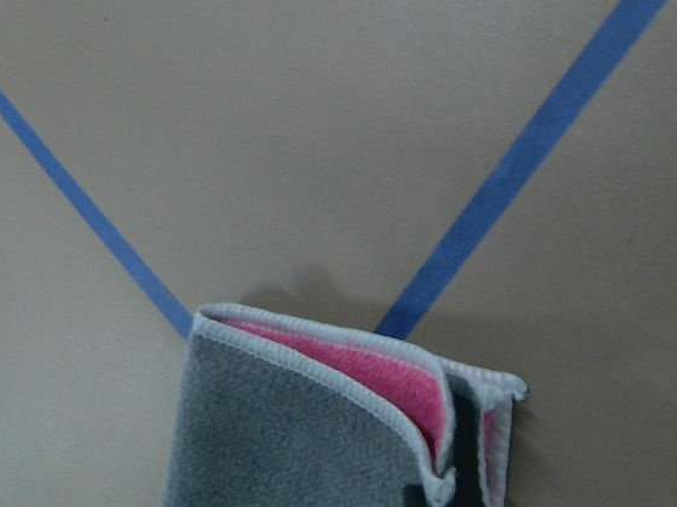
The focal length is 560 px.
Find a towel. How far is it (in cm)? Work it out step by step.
Location: (304, 412)
Opposite edges: (179, 402), (507, 454)
Apparent size = sqrt((507 - 179)^2 + (454 - 402)^2) = 332 px
Actual size: about 10.9 cm
Distance = focal length * actual size / apparent size = 560 * 10.9 / 332 = 18.4 cm
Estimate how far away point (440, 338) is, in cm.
17.3
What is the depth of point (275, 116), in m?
0.20
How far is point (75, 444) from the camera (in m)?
0.26
